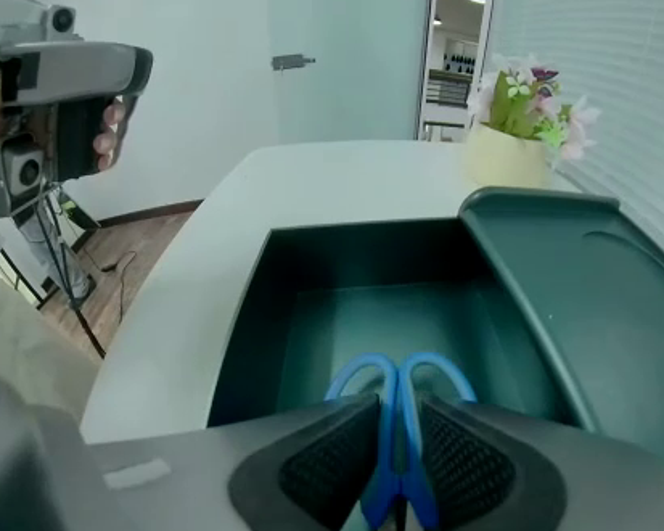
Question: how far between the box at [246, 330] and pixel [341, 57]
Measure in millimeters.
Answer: approx. 1694 millimeters

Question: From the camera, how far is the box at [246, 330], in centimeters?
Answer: approx. 11.7 centimeters

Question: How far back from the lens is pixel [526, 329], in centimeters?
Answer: approx. 7.6 centimeters

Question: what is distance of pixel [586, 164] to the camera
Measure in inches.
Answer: approx. 10.9 inches

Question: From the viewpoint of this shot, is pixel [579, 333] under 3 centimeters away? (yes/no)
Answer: no

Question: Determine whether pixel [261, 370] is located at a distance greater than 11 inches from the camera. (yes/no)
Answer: no

